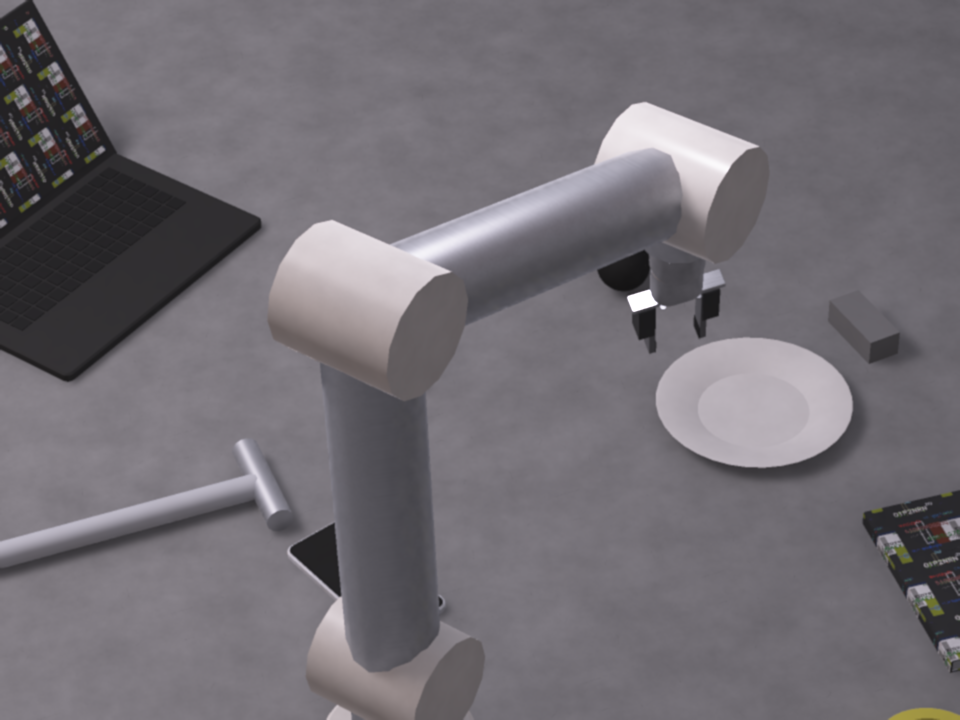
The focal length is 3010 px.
- Say the depth of the laptop at (86, 217). In m, please. Just the number.
= 3.3
- Based on this photo, what's the distance between the plate at (754, 402) and the hammer at (162, 511) (m)? Just the number.
= 0.6
- So how far is the block at (863, 327) from the laptop at (86, 217) (m)? Just the number.
= 0.8
- I'd like the distance from the camera to the plate at (754, 402). In m, please. Just the number.
= 3.0
- Is the camera more than 4 m away from point (707, 346)?
= no
- Would you say the block at (863, 327) lies more than 2 m from where the camera is?
= yes
- Not the pixel distance, the real one: how far is point (295, 128) from point (787, 457) (m)? Just the number.
= 0.8
